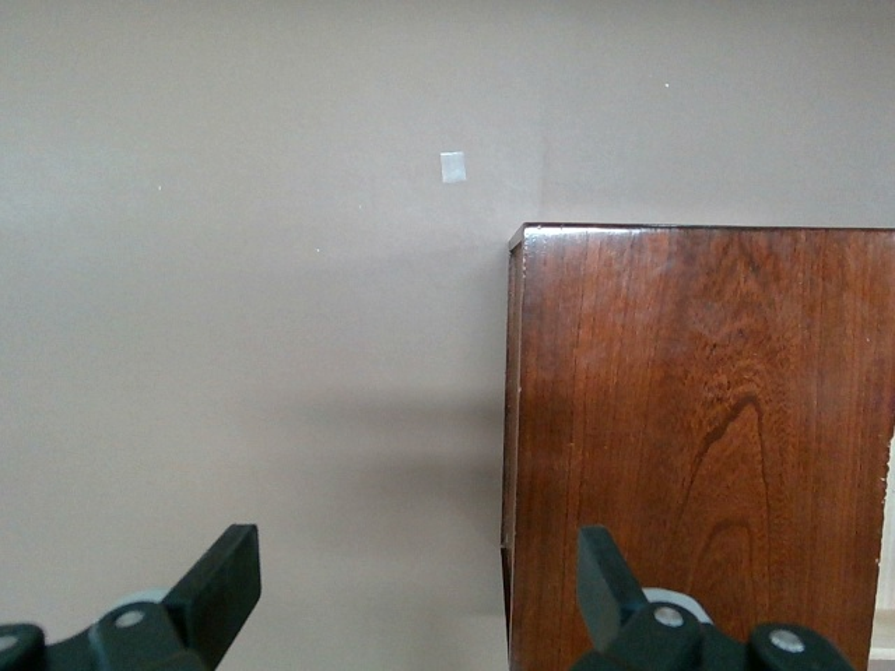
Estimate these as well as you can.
(1) Measured only along the gripper's pointing direction, how far away from the fingertips is the box near (698, 446)?
Solution: 21 centimetres
(2) Identify whether the box near (698, 446) is left or right of the gripper in the image.
Solution: Right
